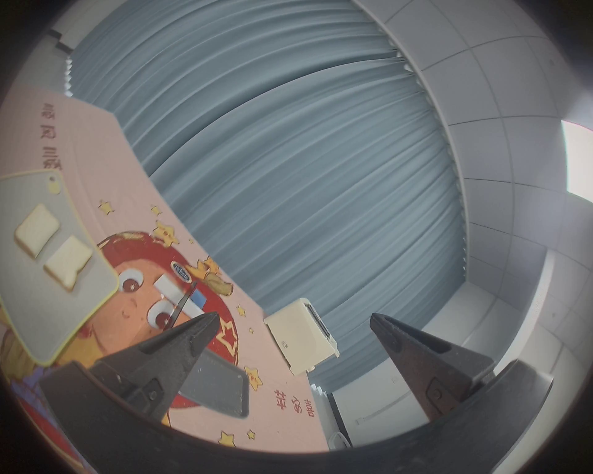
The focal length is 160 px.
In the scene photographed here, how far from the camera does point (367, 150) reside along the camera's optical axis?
987 mm

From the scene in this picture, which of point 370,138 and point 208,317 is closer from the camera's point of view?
point 208,317

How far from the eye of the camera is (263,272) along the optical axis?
1083mm

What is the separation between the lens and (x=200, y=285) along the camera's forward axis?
36.3 centimetres

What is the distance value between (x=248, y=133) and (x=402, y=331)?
1.06m

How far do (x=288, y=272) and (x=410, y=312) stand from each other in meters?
1.61

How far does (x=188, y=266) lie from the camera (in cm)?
36.5

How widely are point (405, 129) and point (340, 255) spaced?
3.805ft

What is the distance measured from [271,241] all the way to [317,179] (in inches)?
19.39

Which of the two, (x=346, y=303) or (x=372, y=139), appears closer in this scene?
(x=372, y=139)

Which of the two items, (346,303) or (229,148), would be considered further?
(346,303)

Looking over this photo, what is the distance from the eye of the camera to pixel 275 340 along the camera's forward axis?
49.2 centimetres

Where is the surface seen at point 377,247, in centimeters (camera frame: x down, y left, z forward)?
(9.3, -63.9, 119.5)

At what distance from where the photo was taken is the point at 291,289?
1.16 meters

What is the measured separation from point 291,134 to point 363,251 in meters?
0.96

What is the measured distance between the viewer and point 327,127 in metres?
0.91

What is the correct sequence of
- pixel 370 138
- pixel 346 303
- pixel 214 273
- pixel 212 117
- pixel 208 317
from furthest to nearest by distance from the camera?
pixel 346 303 → pixel 370 138 → pixel 212 117 → pixel 214 273 → pixel 208 317

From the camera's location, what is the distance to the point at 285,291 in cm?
115.7

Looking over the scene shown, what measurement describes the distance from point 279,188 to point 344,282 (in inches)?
34.21

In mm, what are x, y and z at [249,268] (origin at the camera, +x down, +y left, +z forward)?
(220, 320, 1055)

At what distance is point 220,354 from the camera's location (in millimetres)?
268

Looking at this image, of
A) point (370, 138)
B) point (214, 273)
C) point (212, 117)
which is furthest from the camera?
point (370, 138)

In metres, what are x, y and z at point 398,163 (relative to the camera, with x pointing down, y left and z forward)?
(-0.561, -0.781, 1.044)
